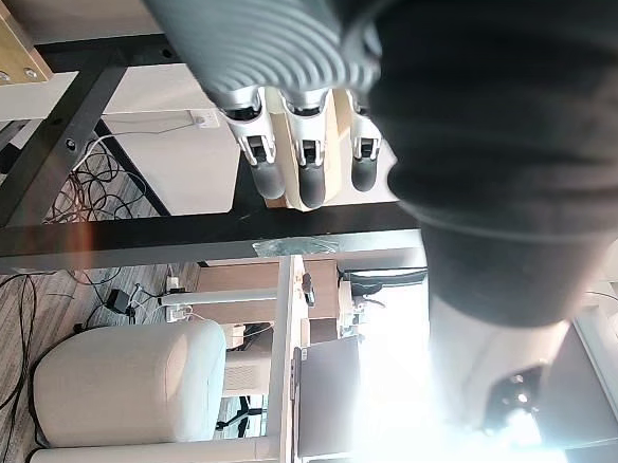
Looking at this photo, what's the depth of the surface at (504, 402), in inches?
2.7 inches.
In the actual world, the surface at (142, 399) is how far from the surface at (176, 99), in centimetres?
73.5 centimetres.
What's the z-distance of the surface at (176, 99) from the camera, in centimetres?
41.3 centimetres.
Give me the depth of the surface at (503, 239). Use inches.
2.1 inches.
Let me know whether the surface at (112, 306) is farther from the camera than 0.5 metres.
Yes.
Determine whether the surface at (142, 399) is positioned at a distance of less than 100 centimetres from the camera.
Yes.
